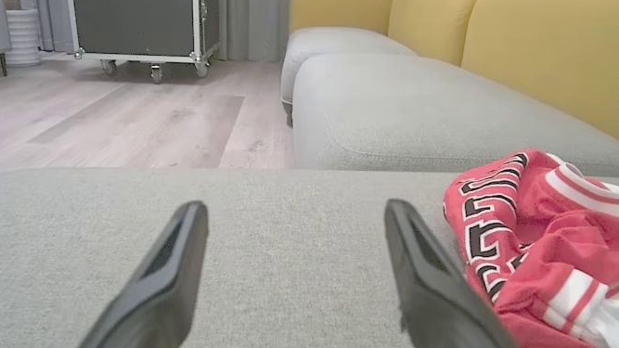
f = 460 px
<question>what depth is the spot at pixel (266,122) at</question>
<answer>6.7 ft.</answer>
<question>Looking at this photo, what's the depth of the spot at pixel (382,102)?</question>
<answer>3.0 ft.</answer>
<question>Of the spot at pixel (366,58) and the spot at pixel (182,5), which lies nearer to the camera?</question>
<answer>The spot at pixel (366,58).</answer>
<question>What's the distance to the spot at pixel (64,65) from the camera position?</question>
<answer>9.8 ft.</answer>
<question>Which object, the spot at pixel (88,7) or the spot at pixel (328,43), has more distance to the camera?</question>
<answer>The spot at pixel (88,7).</answer>
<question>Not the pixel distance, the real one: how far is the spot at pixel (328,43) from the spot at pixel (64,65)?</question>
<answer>6.6 ft.</answer>
